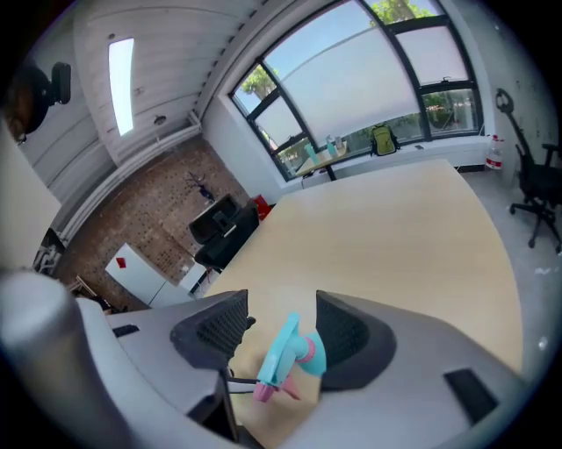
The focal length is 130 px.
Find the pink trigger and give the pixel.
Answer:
(262, 391)

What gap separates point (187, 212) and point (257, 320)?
2.937 m

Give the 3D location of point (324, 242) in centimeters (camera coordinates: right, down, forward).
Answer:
(14.7, 4.8, 42.7)

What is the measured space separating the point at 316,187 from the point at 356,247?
21.41 inches

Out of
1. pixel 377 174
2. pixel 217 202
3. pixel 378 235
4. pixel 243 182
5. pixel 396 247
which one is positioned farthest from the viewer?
pixel 243 182

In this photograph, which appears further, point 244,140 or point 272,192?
point 272,192

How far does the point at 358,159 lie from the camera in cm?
173.0

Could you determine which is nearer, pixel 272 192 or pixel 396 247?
pixel 396 247

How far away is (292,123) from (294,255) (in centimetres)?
248.3

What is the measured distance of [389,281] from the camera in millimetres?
227

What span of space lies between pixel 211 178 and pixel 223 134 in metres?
1.055

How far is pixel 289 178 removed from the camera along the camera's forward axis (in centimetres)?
287.3

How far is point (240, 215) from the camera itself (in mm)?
777

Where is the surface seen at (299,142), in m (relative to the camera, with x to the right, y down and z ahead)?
(0.352, -1.609, 2.215)

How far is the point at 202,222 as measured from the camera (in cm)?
63.6

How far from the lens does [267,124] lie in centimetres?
216.1

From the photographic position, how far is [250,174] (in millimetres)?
3016

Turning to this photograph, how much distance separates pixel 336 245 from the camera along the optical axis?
0.391m
